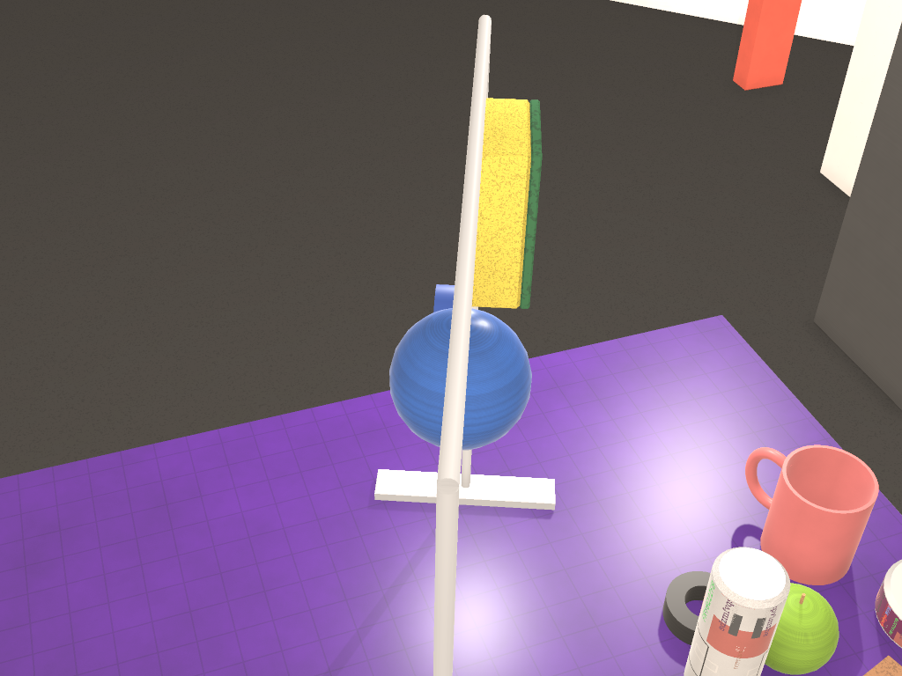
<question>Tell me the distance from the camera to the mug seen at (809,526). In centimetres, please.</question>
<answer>87.3 cm</answer>
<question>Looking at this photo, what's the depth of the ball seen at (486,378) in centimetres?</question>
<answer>48.0 cm</answer>
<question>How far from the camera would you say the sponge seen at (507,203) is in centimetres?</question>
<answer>62.7 cm</answer>
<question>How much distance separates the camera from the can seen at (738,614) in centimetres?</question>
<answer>74.1 cm</answer>
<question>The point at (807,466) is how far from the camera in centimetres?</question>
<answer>92.5 cm</answer>
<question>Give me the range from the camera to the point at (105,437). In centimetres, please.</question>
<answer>207.0 cm</answer>
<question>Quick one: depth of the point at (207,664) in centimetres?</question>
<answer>84.0 cm</answer>
